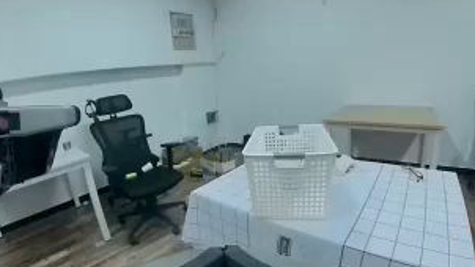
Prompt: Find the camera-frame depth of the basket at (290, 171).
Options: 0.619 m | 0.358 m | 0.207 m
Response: 0.619 m

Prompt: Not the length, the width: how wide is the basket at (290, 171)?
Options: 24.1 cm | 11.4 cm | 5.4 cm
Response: 24.1 cm

